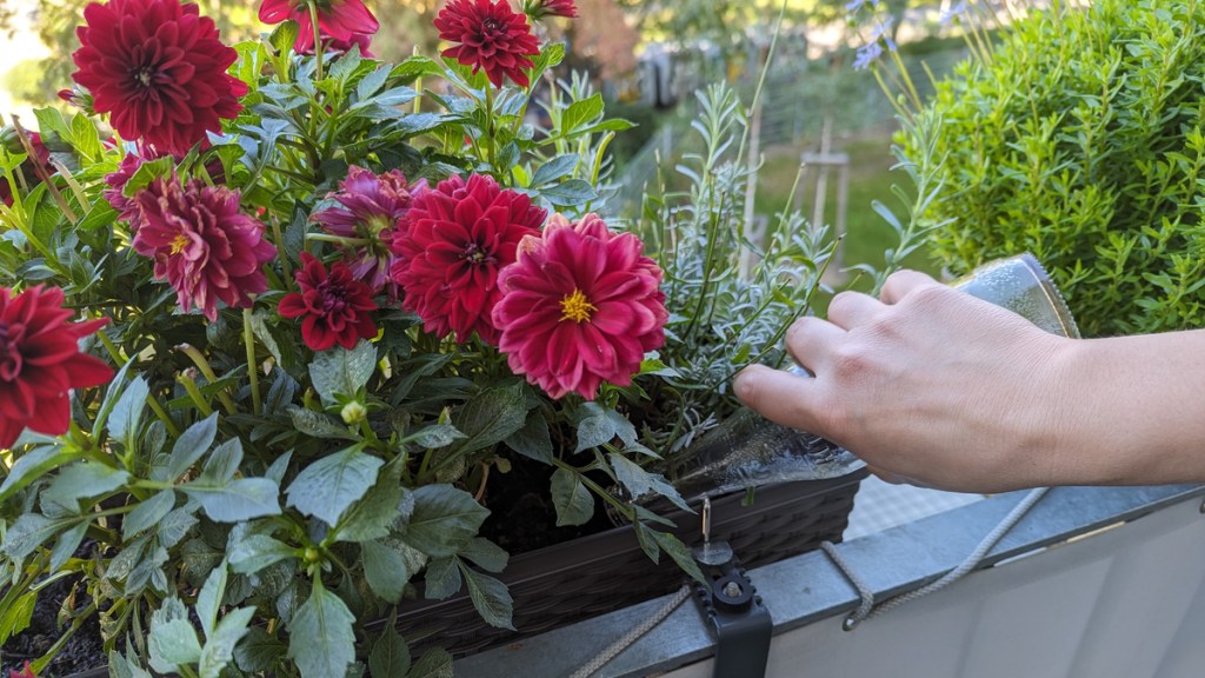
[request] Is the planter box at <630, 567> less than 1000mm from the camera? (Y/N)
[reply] Y.
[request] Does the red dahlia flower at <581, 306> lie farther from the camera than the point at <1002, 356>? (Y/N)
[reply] N.
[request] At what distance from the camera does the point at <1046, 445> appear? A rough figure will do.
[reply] Its depth is about 55cm.
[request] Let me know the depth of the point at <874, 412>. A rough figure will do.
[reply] It's about 58cm away.
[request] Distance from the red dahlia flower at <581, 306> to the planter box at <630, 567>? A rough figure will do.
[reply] It comes to 26cm.
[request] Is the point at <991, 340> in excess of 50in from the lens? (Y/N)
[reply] N.
